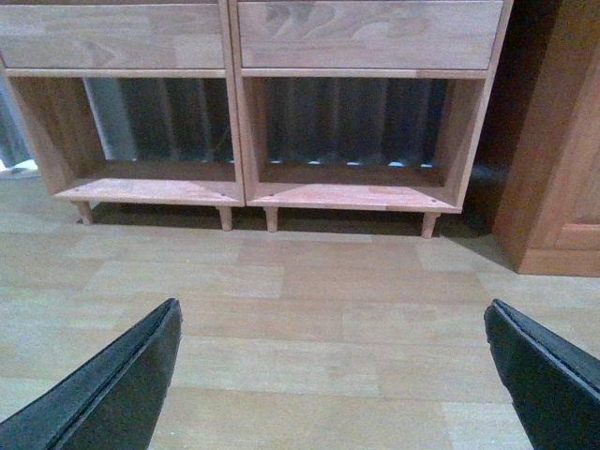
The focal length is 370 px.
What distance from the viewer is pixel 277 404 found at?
66.6 cm

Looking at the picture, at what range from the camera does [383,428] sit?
62.7 cm

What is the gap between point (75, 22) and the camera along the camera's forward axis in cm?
81.7

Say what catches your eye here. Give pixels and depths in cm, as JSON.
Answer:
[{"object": "darker wooden cabinet", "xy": [553, 142], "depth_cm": 80.0}]

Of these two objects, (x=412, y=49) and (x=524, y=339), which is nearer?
(x=524, y=339)

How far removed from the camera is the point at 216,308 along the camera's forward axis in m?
0.870

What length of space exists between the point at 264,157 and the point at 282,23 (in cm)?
45.9

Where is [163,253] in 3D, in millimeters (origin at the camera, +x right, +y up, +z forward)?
(-381, -67, 1042)

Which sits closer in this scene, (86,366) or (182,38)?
(86,366)

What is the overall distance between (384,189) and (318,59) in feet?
1.513

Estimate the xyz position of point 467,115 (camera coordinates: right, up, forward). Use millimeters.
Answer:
(420, 286, 932)

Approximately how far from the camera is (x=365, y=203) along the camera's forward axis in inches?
42.10

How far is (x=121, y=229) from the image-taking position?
1143mm

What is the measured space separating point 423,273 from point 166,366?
3.137 ft

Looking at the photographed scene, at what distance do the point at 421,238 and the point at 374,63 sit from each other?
1.730ft

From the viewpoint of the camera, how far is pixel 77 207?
117.0cm

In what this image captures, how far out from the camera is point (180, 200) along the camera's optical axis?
1078mm

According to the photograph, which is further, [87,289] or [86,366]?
[87,289]
